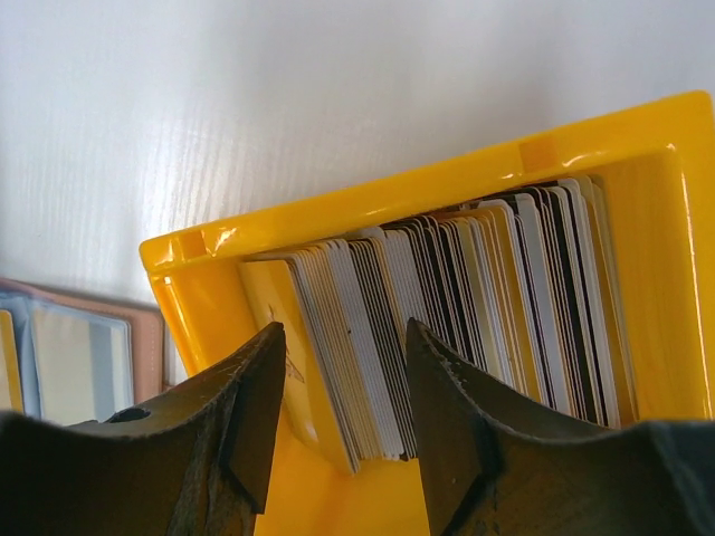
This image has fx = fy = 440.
How far apart are the fingertips and the yellow tray at (447,190)? Roughly is fine. Don't use digits.
Six centimetres
Operator question: is the credit cards at (447,289) on the right of the gripper? Return a boolean.
True
what's the forward distance to the credit cards at (447,289) from the fingertips along the tool axis
Roughly is fine. Don't use digits.
One centimetre
